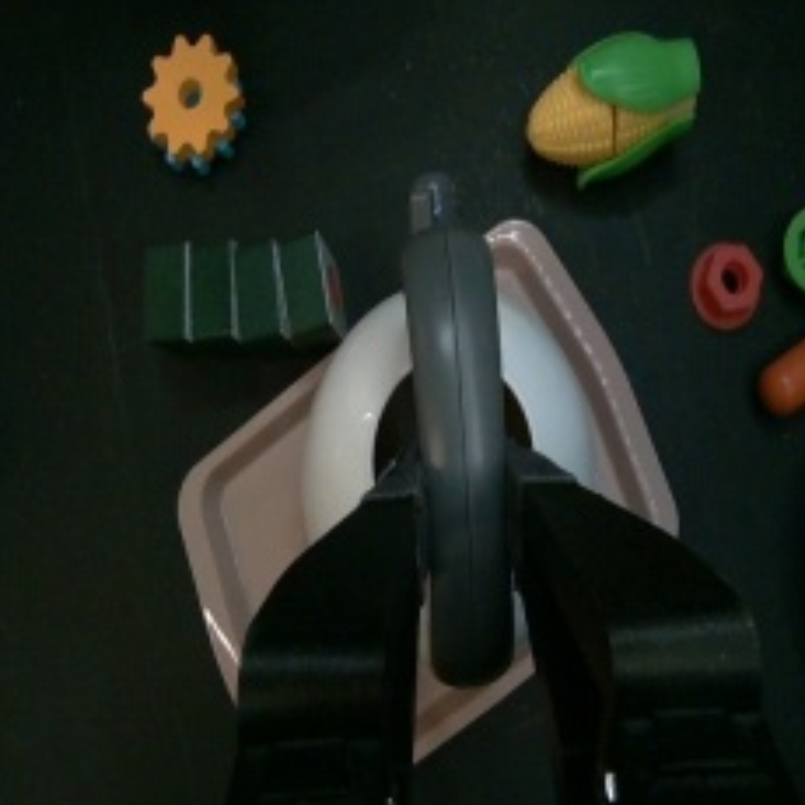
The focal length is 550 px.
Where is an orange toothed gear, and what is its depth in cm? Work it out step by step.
Location: (197, 99)
Endpoints: (145, 99), (243, 99)
Span in the image = 243 - 145 = 98 px
Physical span ≈ 5.8 cm
Distance = focal length × physical span / span in the image = 550 × 5.8 / 98 = 32.6 cm
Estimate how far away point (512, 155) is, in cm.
30.6
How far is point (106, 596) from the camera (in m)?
0.29
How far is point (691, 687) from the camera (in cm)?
7.1
